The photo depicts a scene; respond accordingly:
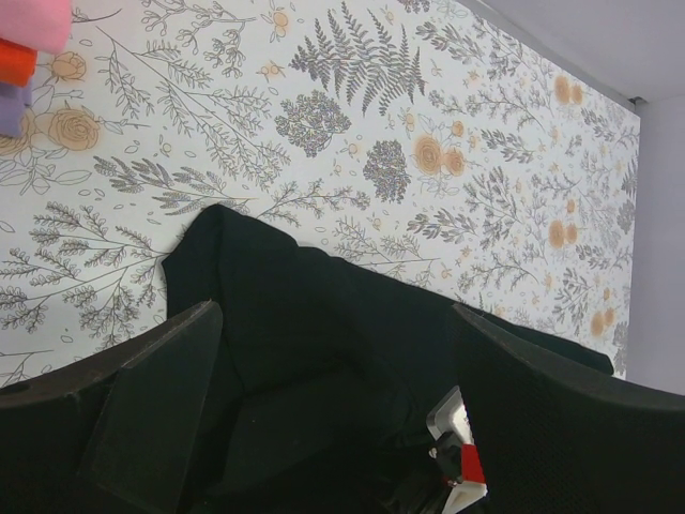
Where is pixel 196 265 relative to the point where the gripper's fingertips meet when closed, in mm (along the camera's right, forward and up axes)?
(-97, 151, 15)

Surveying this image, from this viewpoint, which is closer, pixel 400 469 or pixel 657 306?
pixel 400 469

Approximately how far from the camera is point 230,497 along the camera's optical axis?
0.30m

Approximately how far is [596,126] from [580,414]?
27.99 inches

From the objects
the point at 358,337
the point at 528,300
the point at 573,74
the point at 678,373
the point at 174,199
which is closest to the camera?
the point at 174,199

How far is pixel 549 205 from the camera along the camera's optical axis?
567 mm

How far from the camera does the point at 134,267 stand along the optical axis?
286 millimetres

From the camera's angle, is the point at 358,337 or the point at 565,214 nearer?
the point at 358,337

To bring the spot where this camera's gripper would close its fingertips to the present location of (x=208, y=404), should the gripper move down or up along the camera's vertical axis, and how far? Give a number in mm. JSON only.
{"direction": "down", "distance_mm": 87}

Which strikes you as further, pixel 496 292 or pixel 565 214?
pixel 565 214

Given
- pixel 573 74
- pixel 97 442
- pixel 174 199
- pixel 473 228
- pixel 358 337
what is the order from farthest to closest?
pixel 573 74 > pixel 473 228 > pixel 358 337 > pixel 174 199 > pixel 97 442

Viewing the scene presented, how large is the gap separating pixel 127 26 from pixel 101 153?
0.09 m

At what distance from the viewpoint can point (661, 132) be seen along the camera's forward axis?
28.37 inches

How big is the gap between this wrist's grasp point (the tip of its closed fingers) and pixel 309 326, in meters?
0.20

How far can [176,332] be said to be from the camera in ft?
0.36

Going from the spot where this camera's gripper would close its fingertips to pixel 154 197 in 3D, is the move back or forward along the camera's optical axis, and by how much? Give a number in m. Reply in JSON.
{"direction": "forward", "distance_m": 0.143}

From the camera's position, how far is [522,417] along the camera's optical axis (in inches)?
3.44

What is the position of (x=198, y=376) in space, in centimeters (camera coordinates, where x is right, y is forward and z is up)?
(-4.1, 12.6, -3.5)

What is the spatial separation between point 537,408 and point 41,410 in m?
0.09

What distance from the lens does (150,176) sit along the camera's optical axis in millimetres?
291

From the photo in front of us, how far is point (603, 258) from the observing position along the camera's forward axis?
0.65 m

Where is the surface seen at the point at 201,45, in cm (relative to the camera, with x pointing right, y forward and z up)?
(-9.8, 30.8, 15.9)

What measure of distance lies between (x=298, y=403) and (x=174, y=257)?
14.8 centimetres

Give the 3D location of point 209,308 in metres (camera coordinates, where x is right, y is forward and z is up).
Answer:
(-0.041, 0.137, -0.016)

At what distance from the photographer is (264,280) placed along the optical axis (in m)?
0.32

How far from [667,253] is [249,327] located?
0.73m

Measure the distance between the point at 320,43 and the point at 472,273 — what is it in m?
0.29
